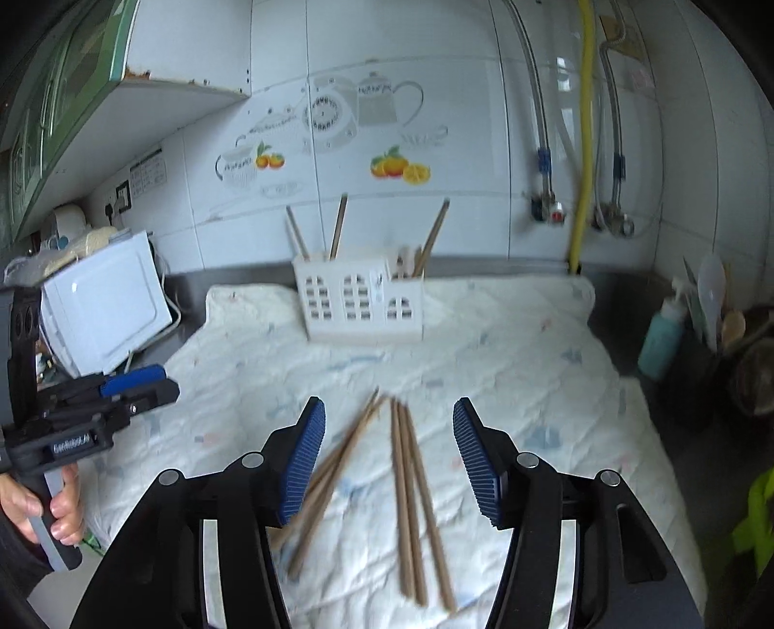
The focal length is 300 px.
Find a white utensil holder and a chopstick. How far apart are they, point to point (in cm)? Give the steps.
White utensil holder: at (356, 298), depth ≈ 43.5 cm
Chopstick: at (342, 204), depth ≈ 47.5 cm
Offset in the image plane ≈ 17.0 cm
Depth offset = 47.5 − 43.5 = 4.0 cm
Straight-line distance = √(offset in the image plane² + depth offset²) = √(17.0² + 4.0²) = 17.5 cm
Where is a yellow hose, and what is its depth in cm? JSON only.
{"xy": [573, 247], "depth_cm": 42.7}
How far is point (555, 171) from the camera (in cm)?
38.2
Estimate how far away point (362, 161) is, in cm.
44.4
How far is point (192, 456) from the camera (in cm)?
27.8
